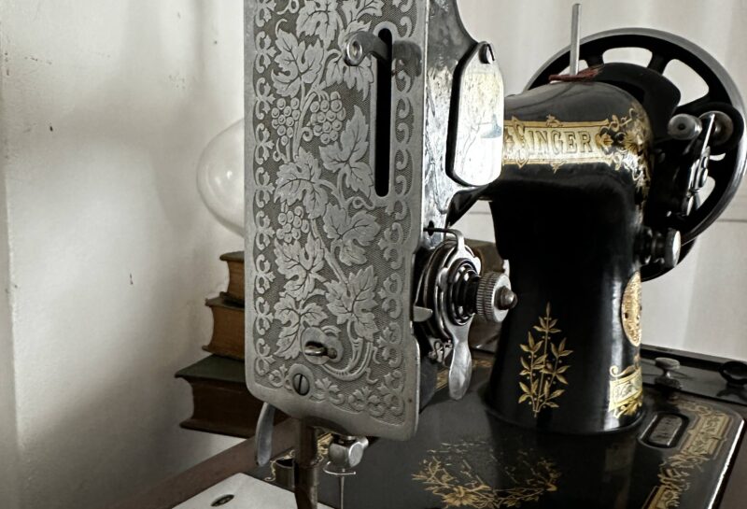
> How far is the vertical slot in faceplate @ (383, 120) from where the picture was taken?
Approximately 29.5 centimeters.
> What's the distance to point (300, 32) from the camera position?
The camera is 30.0 centimeters from point (300, 32).
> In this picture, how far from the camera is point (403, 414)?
Approximately 29.7 centimeters.
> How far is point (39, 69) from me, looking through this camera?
40.9 centimeters or so.
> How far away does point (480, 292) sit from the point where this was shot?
About 30.4 centimeters from the camera.
